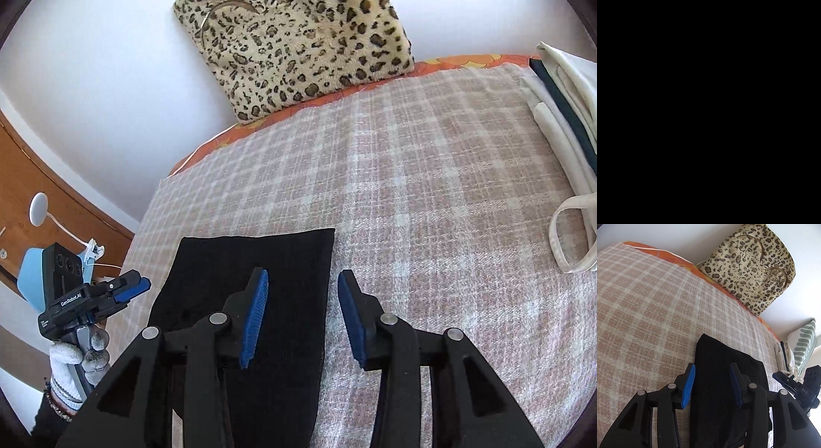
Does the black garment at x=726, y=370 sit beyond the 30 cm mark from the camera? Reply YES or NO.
NO
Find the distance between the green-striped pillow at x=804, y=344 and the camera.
The camera is 63.6 cm from the green-striped pillow at x=804, y=344.
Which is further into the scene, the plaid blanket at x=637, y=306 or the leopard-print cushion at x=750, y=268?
The leopard-print cushion lies farther out.
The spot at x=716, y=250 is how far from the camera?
Roughly 28.9 cm from the viewpoint.
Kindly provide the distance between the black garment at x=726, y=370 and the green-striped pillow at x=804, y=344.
The distance is about 90.0 cm.
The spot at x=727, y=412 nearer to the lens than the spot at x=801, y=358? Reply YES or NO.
YES
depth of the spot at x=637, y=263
It's roughly 16.8 cm from the lens.
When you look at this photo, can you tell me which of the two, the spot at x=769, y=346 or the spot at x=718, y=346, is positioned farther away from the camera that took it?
Looks like the spot at x=769, y=346.
